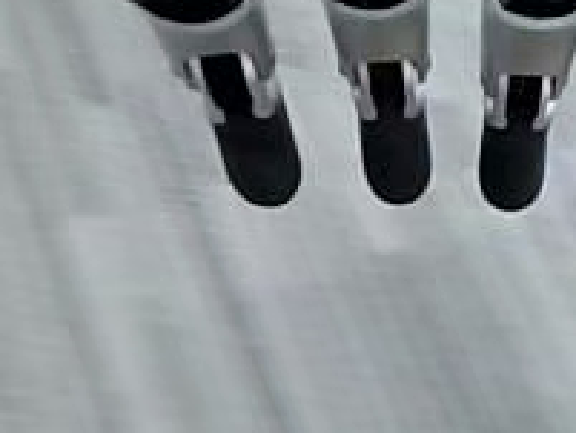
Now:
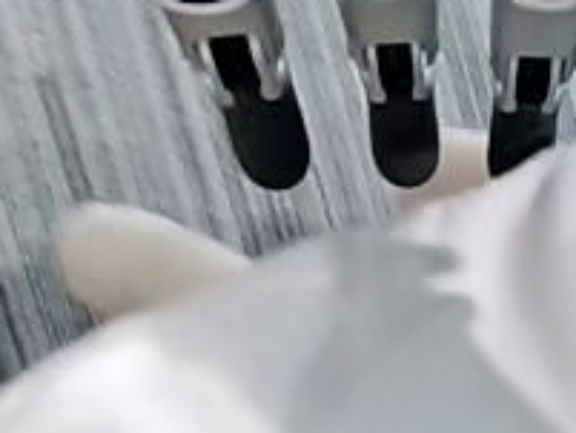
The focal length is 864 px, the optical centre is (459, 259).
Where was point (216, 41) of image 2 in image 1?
on the gripper
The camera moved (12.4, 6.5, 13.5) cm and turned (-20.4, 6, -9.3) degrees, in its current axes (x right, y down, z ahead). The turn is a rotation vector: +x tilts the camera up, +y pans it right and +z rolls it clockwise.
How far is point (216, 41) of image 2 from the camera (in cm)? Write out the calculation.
Same point in image 1: it moves with the camera, so can't triangulate
Estimated depth: about 13.7 cm
